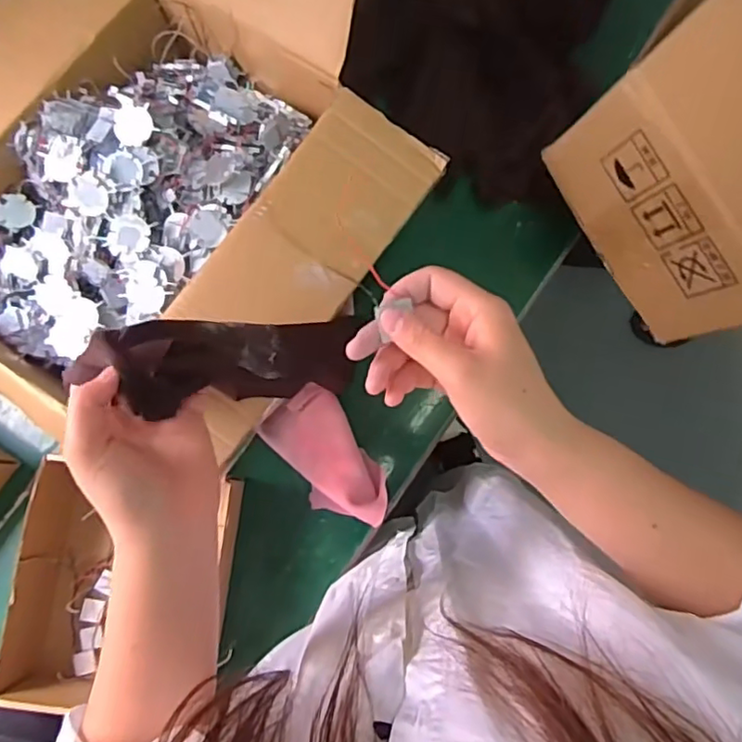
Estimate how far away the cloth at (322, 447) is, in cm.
59.8
